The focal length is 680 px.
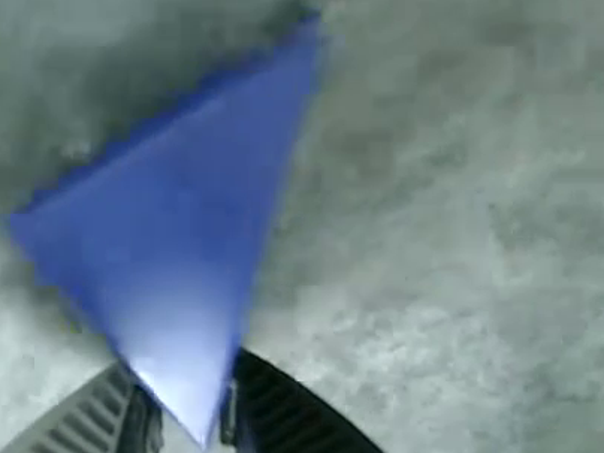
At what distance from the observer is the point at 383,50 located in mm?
103

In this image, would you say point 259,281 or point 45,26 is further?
point 259,281

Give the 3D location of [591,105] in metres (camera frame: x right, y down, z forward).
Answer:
(0.047, -0.020, 0.117)

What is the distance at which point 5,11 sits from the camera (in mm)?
88

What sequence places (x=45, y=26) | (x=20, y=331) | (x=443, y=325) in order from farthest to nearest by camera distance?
(x=443, y=325) → (x=20, y=331) → (x=45, y=26)

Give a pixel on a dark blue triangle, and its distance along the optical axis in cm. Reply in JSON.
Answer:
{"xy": [183, 239], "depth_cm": 10.1}

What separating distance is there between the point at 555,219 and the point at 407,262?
28mm

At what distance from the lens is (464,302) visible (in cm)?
14.0

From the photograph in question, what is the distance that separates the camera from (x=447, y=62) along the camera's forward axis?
4.20 inches

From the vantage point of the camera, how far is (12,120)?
0.314 feet

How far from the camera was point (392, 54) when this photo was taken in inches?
4.10

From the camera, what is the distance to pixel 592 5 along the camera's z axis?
0.11 meters

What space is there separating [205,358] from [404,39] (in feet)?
0.19

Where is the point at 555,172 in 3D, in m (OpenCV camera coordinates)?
(0.044, -0.009, 0.124)

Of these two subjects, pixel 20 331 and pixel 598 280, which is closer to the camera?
pixel 20 331

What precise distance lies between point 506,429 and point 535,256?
58 mm

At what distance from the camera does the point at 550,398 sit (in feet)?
0.55

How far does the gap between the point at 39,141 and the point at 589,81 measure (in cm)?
8.6
